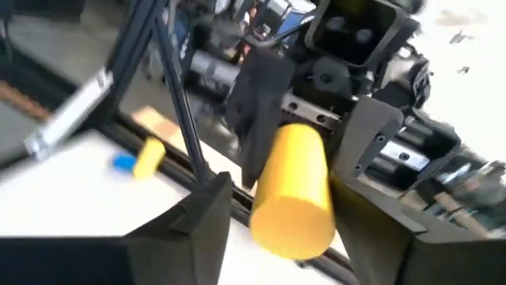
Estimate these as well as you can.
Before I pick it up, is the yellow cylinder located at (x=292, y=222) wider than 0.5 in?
yes
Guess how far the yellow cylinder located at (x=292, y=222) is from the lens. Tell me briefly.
The estimated depth of the yellow cylinder located at (x=292, y=222) from the camera is 0.086 m.
